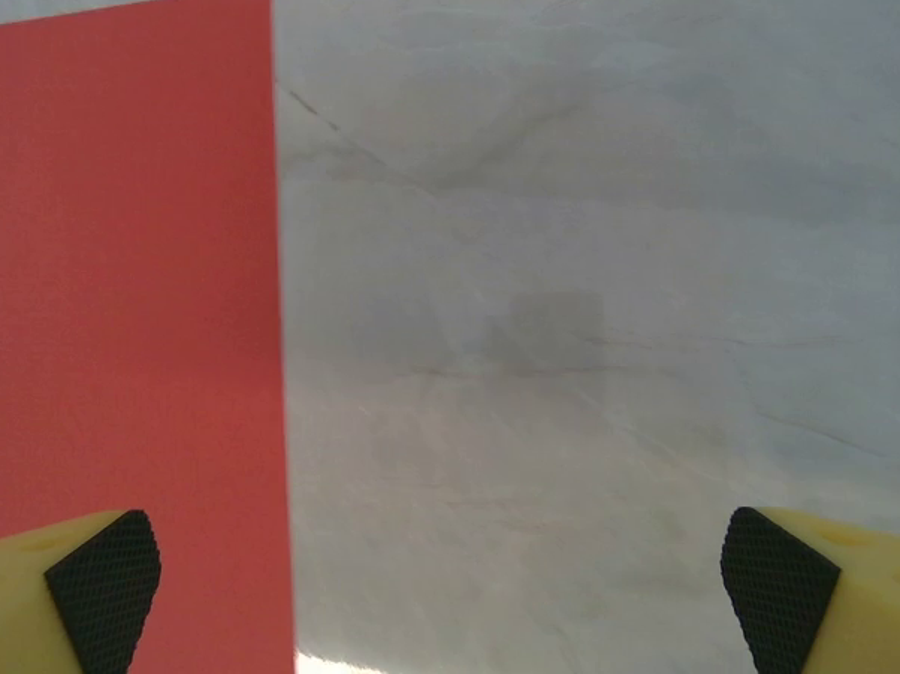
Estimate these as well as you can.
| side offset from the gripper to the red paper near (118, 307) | Left 8.7 cm |
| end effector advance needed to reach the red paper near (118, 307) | 7.6 cm |
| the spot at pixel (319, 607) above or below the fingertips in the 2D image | Below |
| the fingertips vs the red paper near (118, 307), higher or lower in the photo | Lower |
